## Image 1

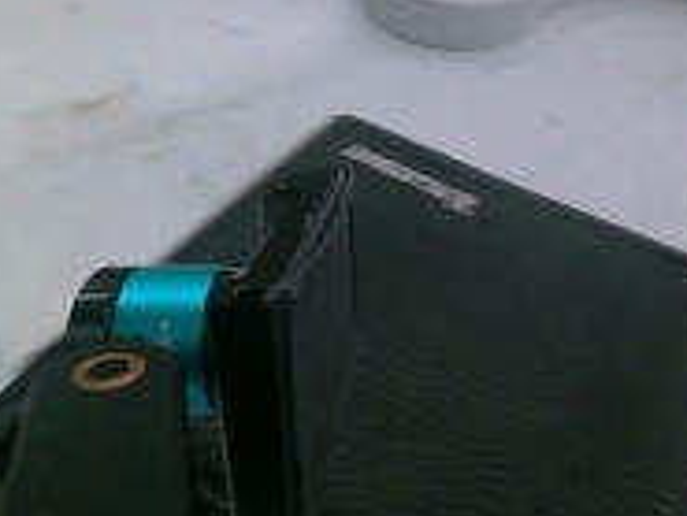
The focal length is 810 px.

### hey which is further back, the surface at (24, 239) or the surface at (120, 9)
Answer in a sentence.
Of the surface at (24, 239) and the surface at (120, 9), the one sitting further away is the surface at (120, 9).

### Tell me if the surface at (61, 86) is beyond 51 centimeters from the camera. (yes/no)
no

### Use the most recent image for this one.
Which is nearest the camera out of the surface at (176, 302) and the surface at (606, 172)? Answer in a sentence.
Between the surface at (176, 302) and the surface at (606, 172), the one more in the foreground is the surface at (176, 302).

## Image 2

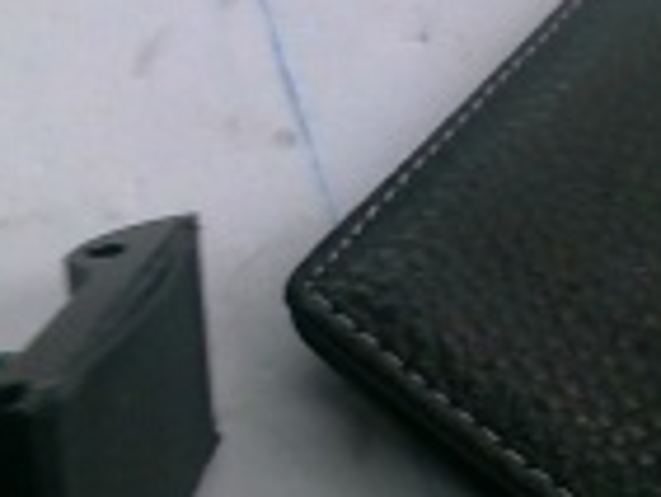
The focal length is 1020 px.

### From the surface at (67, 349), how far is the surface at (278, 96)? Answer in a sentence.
The distance of the surface at (67, 349) from the surface at (278, 96) is about 6.5 centimeters.

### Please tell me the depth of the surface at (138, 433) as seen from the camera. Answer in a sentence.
The picture puts the surface at (138, 433) at a depth of 7.6 centimeters.

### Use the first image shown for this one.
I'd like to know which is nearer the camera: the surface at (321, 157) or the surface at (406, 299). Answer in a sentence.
Looking at the surface at (321, 157) and the surface at (406, 299), the camera sits closer to the surface at (406, 299).

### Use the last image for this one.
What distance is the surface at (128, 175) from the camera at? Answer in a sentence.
The surface at (128, 175) has a depth from the camera of 12.0 centimeters.

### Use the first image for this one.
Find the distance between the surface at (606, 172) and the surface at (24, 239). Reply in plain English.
Straight-line distance, the surface at (606, 172) to the surface at (24, 239): 13.9 centimeters.

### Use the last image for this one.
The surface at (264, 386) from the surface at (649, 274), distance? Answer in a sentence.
The vector from the surface at (264, 386) to the surface at (649, 274) has a length of 4.3 centimeters.

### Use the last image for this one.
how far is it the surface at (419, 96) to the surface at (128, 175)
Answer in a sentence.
The surface at (419, 96) and the surface at (128, 175) are 3.8 centimeters apart.

